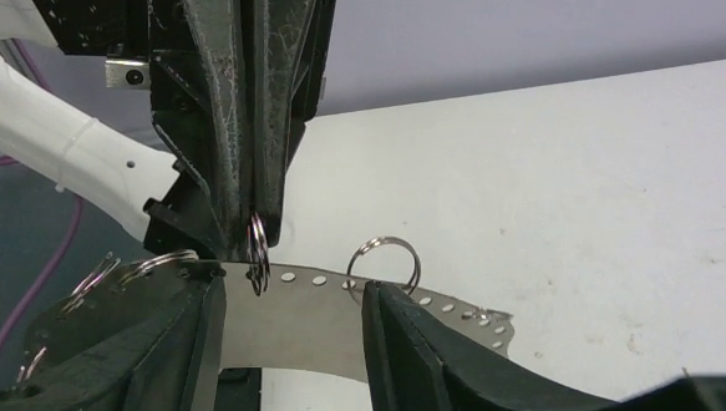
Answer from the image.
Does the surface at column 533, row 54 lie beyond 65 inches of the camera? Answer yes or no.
no
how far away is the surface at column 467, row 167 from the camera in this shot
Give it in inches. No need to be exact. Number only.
25
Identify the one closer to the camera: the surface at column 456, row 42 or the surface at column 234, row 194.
surface at column 234, row 194
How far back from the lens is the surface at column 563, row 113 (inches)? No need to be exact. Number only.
27
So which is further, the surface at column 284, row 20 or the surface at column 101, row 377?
surface at column 284, row 20
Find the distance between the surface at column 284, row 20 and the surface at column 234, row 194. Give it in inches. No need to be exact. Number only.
2
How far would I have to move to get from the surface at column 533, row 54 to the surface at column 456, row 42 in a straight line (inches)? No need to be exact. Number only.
4
